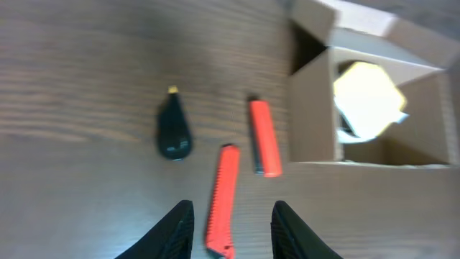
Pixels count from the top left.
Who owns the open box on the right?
The photo can't show who owns the box.
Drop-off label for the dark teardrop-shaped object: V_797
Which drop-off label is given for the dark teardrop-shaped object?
V_797
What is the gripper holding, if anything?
The gripper isn't holding anything.
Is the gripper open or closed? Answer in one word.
Open
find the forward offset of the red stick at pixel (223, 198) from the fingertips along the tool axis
About 0.163 m
